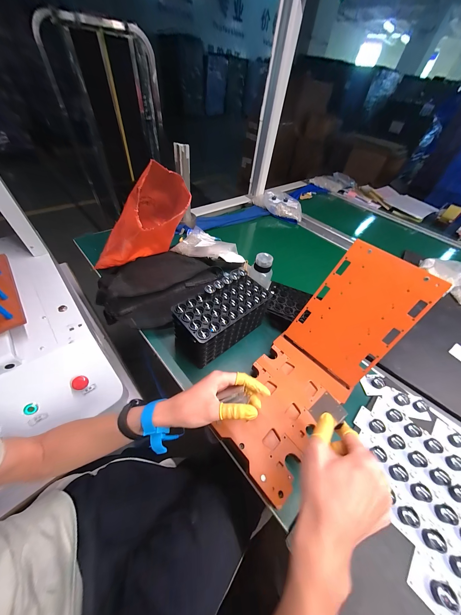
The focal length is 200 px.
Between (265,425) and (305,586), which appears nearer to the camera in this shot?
(305,586)

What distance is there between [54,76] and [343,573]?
251.2 centimetres

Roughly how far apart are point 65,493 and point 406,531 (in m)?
0.570

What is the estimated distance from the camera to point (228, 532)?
1.204 feet

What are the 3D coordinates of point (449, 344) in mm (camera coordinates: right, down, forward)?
(548, 93, 506)

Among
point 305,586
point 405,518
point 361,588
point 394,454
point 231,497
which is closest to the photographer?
point 305,586

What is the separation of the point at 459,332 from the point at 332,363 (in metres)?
0.428

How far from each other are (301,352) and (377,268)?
21.2cm

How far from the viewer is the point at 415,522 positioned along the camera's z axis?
289 millimetres

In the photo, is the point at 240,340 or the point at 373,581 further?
the point at 240,340

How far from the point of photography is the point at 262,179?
3.359 ft

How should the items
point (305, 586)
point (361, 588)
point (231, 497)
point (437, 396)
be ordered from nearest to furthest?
point (305, 586) < point (361, 588) < point (231, 497) < point (437, 396)

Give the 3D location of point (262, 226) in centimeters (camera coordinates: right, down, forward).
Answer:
(14.9, -37.9, 94.4)

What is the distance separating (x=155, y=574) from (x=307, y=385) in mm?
394

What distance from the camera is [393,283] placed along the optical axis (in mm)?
356

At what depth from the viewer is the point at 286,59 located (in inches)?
27.97

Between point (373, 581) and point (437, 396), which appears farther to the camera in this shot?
point (437, 396)

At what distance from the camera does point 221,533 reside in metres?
0.364

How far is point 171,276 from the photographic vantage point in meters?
0.535

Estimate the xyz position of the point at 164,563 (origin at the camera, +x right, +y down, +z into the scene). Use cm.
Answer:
(-10.9, 42.4, 33.6)

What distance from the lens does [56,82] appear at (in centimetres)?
143.3

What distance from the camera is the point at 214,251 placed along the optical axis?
61.8 centimetres

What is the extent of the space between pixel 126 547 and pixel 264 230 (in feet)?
3.400
